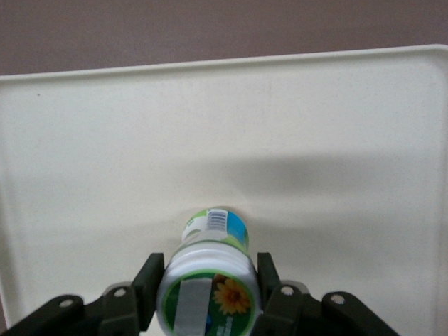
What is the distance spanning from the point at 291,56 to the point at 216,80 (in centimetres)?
5.9

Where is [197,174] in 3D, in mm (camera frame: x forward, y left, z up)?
(222, 21, -5)

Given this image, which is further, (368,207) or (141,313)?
(368,207)

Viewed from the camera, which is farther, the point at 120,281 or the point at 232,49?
the point at 120,281

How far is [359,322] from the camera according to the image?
0.086 m

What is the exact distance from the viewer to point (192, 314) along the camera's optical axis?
0.133m

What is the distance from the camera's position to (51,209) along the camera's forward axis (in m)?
0.231

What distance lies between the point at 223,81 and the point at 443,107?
170mm

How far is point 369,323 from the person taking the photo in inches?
3.34

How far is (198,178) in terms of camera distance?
0.731 ft

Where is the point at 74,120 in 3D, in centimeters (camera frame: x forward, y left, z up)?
(21.9, 11.9, 3.8)

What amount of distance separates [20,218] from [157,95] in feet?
0.520

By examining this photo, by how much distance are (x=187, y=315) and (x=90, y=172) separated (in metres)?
0.146

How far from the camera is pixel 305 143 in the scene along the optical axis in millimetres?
215

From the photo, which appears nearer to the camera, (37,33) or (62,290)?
(37,33)

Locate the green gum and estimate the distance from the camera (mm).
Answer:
[207, 289], 131 mm

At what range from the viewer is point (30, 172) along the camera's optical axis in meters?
0.227

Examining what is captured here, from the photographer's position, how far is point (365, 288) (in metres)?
0.232
